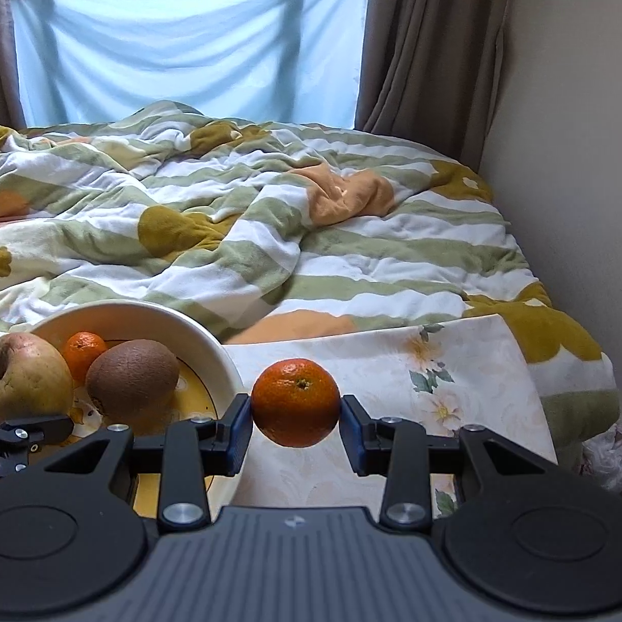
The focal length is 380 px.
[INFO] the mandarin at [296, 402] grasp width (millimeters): 31
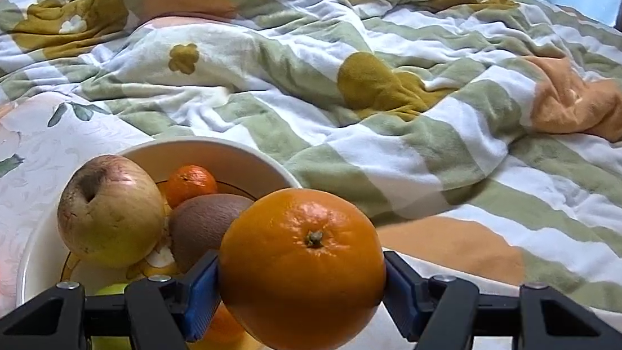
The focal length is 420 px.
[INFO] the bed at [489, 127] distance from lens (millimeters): 540
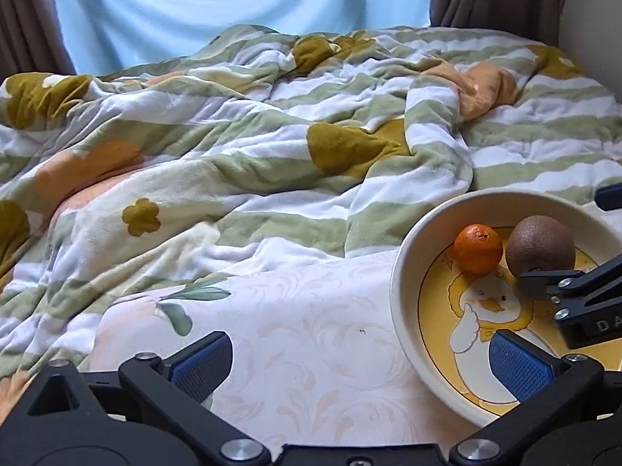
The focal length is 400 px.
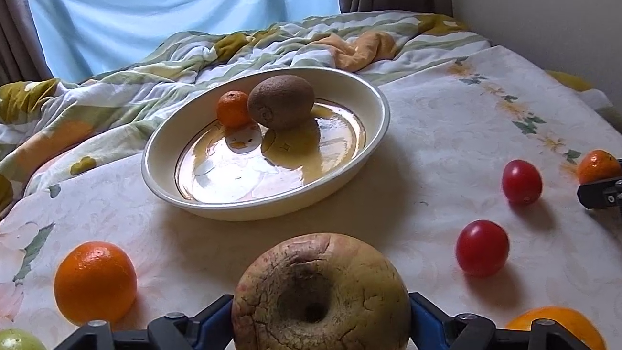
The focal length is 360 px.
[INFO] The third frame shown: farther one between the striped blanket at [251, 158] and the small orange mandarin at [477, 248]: striped blanket
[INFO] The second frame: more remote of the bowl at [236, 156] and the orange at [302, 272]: bowl
